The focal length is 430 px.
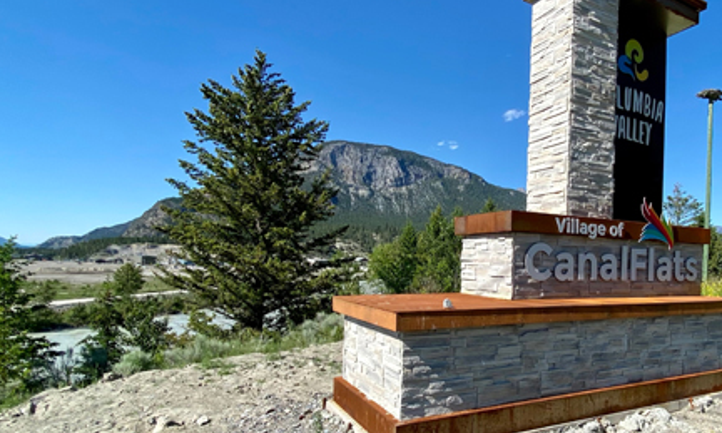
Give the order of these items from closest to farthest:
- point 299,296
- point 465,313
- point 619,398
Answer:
point 465,313 → point 619,398 → point 299,296

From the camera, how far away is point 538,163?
6276mm

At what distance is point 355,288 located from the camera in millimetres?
26543

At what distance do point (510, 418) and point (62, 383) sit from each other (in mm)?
8595

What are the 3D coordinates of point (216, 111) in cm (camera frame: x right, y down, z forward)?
(-601, -457, 1923)

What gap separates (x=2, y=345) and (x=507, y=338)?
2097 cm

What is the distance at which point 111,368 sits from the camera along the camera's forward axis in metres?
10.2

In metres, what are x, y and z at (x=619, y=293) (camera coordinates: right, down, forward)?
(3.79, 1.13, 5.91)

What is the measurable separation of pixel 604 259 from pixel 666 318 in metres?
1.15

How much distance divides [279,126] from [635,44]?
1504cm

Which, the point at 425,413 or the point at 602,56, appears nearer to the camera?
the point at 425,413

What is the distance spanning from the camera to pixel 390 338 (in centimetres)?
451

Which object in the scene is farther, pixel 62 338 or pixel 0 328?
pixel 62 338

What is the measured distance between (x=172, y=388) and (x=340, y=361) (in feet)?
9.14

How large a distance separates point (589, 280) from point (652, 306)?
0.84 metres

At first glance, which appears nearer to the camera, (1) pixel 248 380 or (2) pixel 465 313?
(2) pixel 465 313

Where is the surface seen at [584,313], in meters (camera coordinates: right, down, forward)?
(2.69, 1.16, 4.93)

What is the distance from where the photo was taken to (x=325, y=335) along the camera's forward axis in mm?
11867

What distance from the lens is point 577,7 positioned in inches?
224

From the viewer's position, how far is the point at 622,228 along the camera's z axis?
5780 mm

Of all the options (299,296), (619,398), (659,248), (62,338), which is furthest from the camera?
(62,338)

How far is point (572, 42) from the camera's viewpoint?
5.66 m

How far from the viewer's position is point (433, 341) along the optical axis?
430 centimetres
